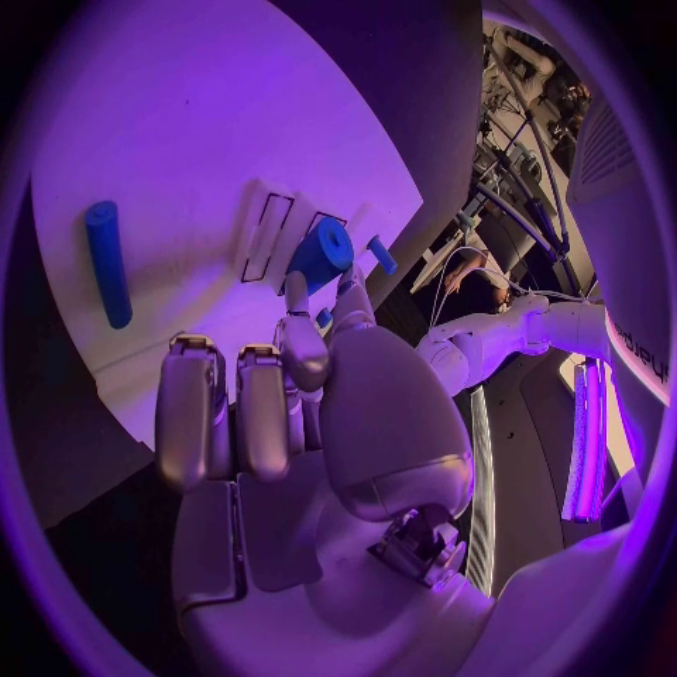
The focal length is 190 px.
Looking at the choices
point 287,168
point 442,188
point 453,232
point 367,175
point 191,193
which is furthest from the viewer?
point 453,232

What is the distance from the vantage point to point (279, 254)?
4.92 inches

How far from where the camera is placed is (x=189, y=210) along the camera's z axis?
0.07 meters

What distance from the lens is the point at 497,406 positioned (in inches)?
75.05

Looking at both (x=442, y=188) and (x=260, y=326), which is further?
(x=442, y=188)

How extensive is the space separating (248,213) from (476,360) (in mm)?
404

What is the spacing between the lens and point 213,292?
0.396 feet

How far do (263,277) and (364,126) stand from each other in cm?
11.4

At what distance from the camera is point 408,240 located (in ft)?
1.25

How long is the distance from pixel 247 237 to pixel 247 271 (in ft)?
0.07

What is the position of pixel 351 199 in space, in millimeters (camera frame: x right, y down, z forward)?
(16, -99, 152)

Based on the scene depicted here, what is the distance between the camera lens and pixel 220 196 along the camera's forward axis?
0.08 meters

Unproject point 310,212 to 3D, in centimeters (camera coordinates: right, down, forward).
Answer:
(-1.5, -6.4, 11.0)

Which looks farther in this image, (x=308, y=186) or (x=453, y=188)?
(x=453, y=188)

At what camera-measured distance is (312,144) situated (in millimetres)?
89

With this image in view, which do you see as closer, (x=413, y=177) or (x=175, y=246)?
(x=175, y=246)

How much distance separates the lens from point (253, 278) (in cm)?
12.6

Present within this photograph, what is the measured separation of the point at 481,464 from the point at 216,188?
8.675ft

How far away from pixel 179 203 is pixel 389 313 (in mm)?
1912

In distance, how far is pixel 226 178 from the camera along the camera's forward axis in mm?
72

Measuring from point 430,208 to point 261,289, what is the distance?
353mm

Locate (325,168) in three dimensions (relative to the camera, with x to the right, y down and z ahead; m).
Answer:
(-0.006, -0.092, 0.109)

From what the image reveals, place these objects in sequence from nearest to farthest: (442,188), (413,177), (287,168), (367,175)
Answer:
(287,168), (367,175), (413,177), (442,188)
